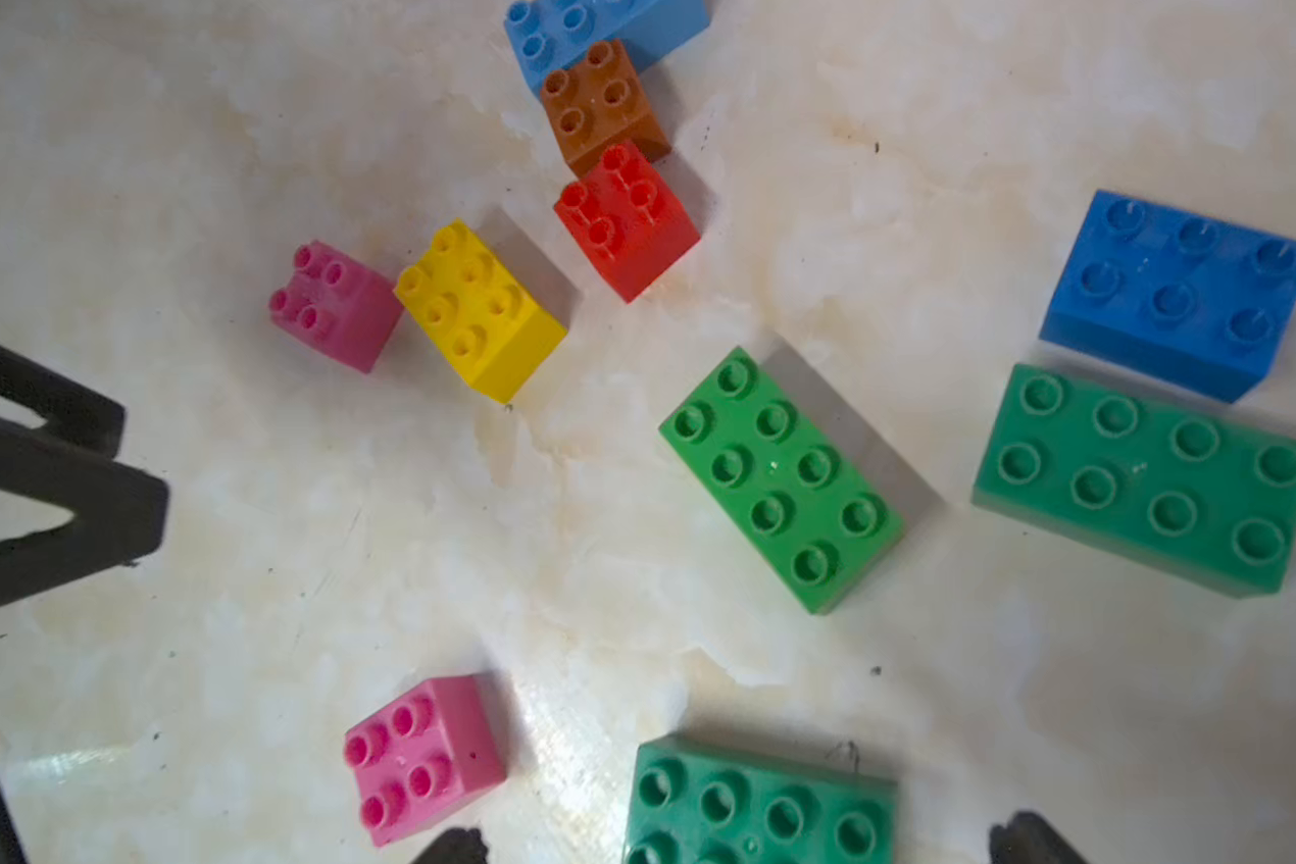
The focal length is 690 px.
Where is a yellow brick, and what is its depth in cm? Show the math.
Pixel: (463, 297)
Edge pixels: (421, 257), (532, 372)
Size in pixels = √((532 − 421)² + (372 − 257)²) = 160 px
Physical size ≈ 5.2 cm
Depth = focal length × physical size ÷ size in pixels = 690 × 5.2 ÷ 160 = 22.4 cm
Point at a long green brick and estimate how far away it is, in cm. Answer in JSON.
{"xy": [762, 841], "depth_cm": 16.2}
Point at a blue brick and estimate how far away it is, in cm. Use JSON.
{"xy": [1178, 288], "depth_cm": 16.2}
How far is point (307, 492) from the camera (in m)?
0.25
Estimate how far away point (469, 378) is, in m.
0.21
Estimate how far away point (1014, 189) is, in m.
0.20
